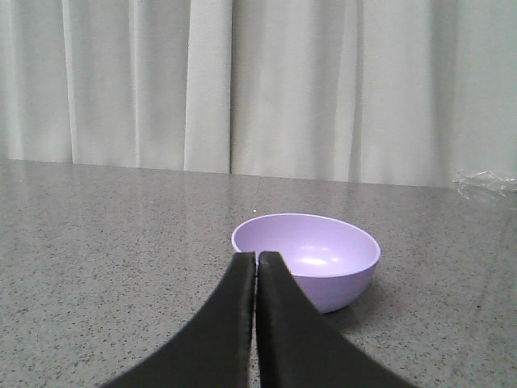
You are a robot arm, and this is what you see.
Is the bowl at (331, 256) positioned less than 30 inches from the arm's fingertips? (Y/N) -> Y
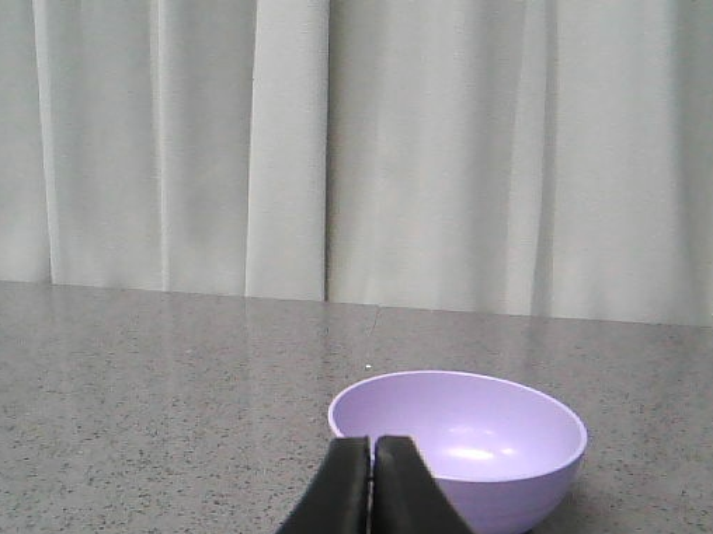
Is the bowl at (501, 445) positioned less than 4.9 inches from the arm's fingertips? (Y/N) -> N
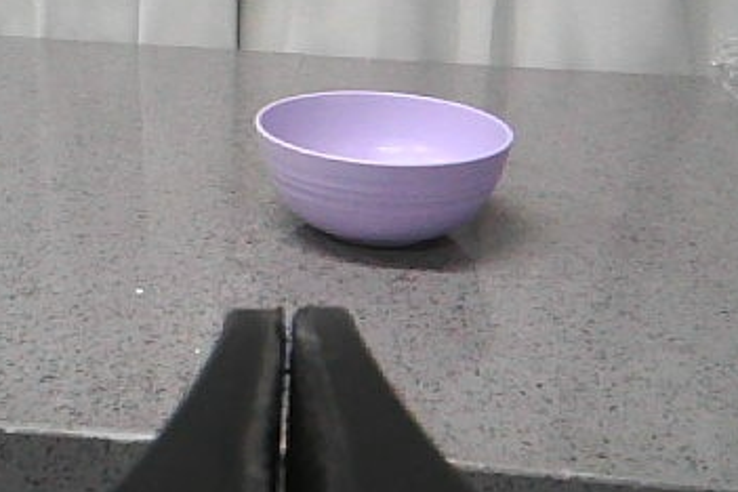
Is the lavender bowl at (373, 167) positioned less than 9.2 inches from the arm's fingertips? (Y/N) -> N
